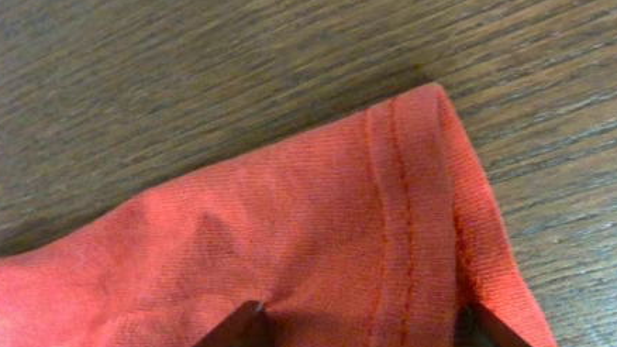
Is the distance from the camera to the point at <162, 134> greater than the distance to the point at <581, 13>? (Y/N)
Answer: Y.
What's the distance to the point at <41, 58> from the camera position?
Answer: Approximately 12.5 centimeters.
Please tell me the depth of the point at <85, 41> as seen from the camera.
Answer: Approximately 12.0 centimeters.
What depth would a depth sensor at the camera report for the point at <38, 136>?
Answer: Approximately 12.8 centimeters.
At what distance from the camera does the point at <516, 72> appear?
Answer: Approximately 8.6 centimeters.
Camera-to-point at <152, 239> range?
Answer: Approximately 11.2 centimeters.
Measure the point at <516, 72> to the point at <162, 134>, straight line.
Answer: Approximately 8.2 centimeters.
